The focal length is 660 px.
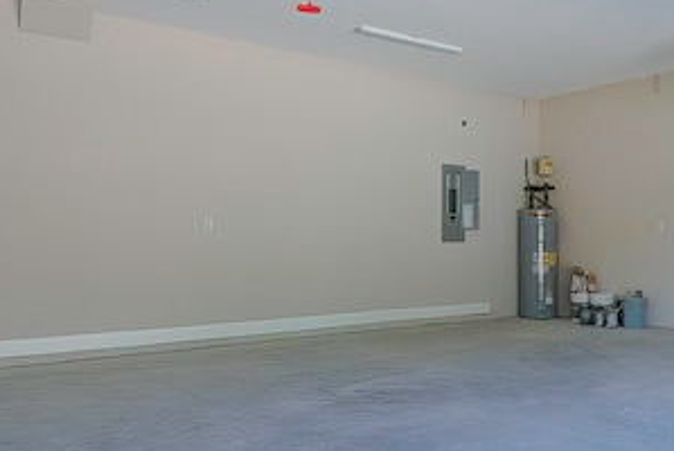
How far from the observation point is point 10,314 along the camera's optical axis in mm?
6469

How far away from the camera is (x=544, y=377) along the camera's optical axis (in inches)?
201

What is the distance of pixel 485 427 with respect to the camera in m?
3.79

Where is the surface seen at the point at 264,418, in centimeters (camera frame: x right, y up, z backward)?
(-42, -119, -417)

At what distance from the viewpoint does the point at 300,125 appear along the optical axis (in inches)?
308

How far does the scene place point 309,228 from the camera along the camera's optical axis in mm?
7884

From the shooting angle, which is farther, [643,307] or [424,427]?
[643,307]

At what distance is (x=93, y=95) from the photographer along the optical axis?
22.3ft

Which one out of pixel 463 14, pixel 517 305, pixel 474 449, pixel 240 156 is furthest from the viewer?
pixel 517 305

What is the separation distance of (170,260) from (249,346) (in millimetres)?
1194

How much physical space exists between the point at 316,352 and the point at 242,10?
10.9 ft

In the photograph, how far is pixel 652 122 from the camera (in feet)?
26.4

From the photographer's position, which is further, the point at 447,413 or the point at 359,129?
the point at 359,129

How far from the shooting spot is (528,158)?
380 inches

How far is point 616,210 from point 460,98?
2633mm

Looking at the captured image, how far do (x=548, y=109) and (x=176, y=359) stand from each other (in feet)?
21.0

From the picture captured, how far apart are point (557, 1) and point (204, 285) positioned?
14.9 ft

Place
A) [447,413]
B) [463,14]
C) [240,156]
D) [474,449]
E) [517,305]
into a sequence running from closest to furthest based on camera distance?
[474,449]
[447,413]
[463,14]
[240,156]
[517,305]

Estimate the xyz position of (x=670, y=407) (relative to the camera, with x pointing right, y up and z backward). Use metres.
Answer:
(2.20, -1.20, -4.05)

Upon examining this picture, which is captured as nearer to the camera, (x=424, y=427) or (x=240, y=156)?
(x=424, y=427)

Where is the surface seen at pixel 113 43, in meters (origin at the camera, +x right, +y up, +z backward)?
(-2.09, 1.75, -6.86)

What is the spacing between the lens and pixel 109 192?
6878mm

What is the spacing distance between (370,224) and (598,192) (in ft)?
10.7
